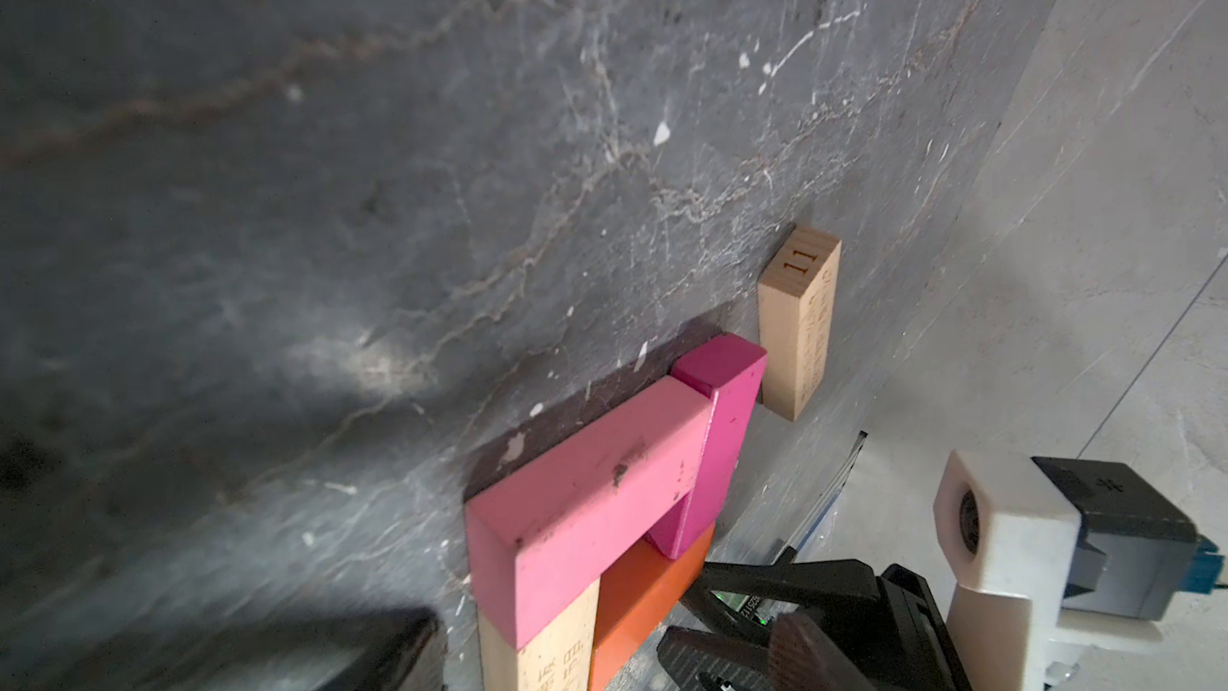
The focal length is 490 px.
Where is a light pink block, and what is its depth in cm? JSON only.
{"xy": [565, 514], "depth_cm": 8.7}
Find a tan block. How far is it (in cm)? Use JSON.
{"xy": [797, 285], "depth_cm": 14.0}
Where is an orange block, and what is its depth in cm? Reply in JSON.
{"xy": [647, 581], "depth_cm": 14.2}
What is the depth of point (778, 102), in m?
0.113
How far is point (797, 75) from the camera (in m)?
0.114
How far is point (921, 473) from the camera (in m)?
0.585
